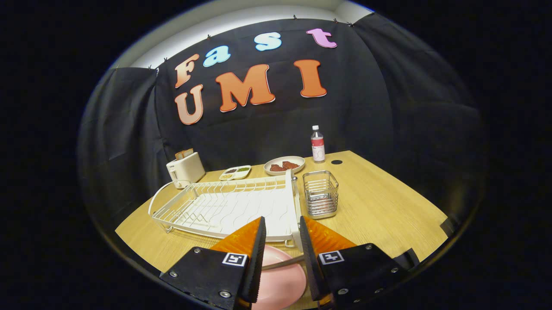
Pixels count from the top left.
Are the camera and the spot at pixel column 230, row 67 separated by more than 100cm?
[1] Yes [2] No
2
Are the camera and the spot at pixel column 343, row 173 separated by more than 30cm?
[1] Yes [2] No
1
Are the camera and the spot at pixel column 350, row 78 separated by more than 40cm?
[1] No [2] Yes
2
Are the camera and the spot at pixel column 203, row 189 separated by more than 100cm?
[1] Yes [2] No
2
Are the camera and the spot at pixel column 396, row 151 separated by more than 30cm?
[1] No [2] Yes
2
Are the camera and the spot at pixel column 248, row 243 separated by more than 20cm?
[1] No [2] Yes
1
